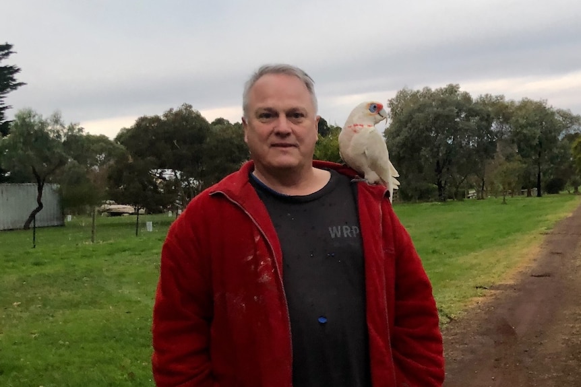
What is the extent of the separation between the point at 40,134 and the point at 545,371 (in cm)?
2919

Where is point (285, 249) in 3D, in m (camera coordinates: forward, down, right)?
(1.82, 0.19, -0.02)

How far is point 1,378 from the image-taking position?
5.08m

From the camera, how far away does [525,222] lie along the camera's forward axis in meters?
20.1

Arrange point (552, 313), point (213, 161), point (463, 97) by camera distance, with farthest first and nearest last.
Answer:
1. point (463, 97)
2. point (213, 161)
3. point (552, 313)

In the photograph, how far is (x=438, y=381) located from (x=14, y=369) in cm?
475

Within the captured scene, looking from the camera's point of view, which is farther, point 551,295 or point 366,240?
point 551,295

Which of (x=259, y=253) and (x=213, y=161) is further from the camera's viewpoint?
(x=213, y=161)

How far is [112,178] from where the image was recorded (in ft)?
94.3

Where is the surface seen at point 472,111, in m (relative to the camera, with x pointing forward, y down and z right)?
(40.50, -6.16, 13.66)

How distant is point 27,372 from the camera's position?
17.0 ft

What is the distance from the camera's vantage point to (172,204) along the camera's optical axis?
96.5 ft

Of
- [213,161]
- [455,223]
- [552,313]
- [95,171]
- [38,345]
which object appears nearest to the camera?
[38,345]

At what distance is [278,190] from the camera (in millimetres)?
1936

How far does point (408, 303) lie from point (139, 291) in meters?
7.81

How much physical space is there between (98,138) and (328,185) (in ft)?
176

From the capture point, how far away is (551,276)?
955 centimetres

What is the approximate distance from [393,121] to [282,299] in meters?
41.1

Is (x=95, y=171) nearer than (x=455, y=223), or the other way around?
(x=455, y=223)

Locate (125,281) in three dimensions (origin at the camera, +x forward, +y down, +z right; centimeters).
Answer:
(992, 162, -304)

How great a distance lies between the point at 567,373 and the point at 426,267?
619 centimetres

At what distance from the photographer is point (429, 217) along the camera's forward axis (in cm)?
2503

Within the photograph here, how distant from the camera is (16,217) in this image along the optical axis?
31.2m
